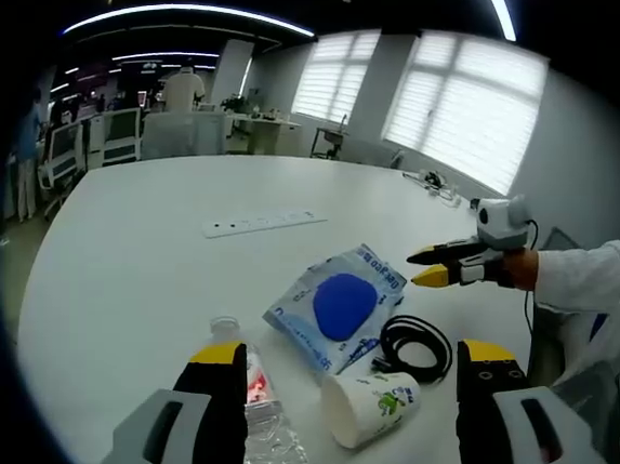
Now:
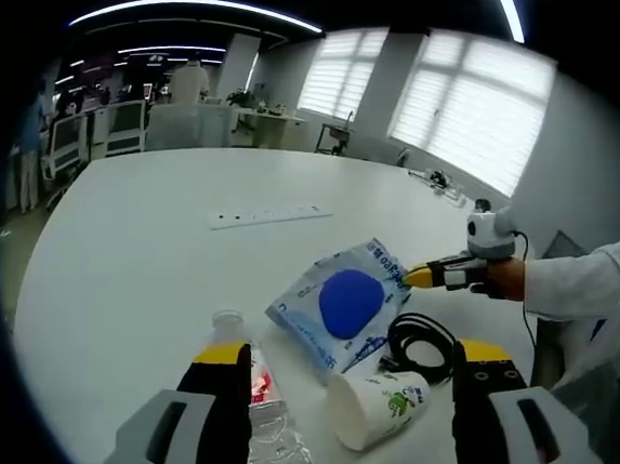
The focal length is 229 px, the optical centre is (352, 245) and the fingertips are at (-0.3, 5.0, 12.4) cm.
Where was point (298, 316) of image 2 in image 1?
[294, 320]
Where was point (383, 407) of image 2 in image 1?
[374, 406]
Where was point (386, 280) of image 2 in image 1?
[379, 282]
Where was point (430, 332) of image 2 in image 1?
[422, 334]
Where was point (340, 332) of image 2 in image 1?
[334, 335]
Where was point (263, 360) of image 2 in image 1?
[259, 363]
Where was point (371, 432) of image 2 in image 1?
[362, 431]
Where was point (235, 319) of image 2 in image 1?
[232, 325]
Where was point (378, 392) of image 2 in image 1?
[368, 392]
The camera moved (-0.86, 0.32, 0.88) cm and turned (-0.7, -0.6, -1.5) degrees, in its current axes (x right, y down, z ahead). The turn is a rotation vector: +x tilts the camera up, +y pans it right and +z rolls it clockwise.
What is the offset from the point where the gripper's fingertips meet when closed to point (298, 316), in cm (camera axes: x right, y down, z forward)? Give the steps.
Match in image 1: (294, 320)
Lens distortion: small
With the camera's turn undone = (294, 320) rotated by (0.7, 0.6, 1.5) degrees = (295, 315)
Disparity in x = 295 - 298 = -3 px, too small to triangulate
Depth ~ 23.6 cm
Right of the camera ~ -5.9 cm
Down from the camera ~ 7.7 cm
From the fingertips = (right, down, depth) - fingertips = (-5.9, 7.7, 23.6) - (-0.3, 5.0, 12.4) = (-5.6, 2.7, 11.2) cm
Between the fingers? no
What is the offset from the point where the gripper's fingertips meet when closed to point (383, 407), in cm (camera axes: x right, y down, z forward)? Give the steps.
Match in image 1: (374, 406)
Lens distortion: too large to triangulate
Depth ~ 14.8 cm
Right of the camera ~ 2.5 cm
Down from the camera ~ 12.9 cm
From the fingertips = (right, down, depth) - fingertips = (2.5, 12.9, 14.8) - (-0.3, 5.0, 12.4) = (2.8, 7.9, 2.4) cm
Between the fingers? no
